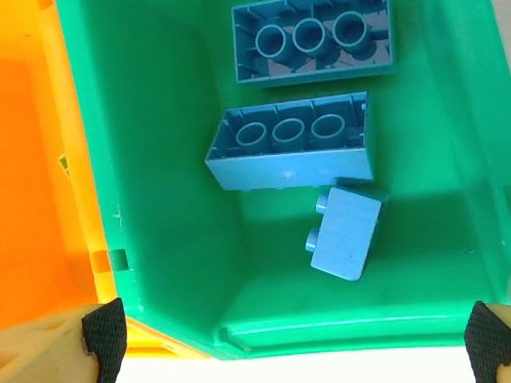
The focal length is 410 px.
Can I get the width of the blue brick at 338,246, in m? 0.019
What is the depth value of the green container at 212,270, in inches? 6.3
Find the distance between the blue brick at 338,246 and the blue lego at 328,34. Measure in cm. 8.3
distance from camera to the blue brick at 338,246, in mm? 148
